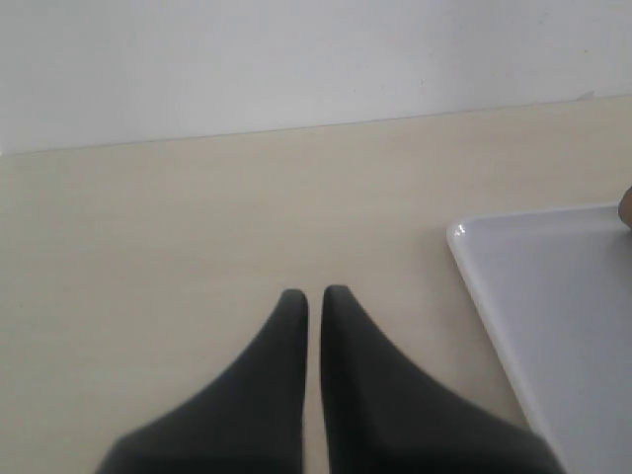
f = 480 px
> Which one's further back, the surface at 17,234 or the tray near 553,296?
The surface at 17,234
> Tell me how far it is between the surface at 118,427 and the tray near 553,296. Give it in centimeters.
31.6 cm
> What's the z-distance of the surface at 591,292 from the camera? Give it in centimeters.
36.6 cm
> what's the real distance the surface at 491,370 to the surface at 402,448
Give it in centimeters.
29.6 cm
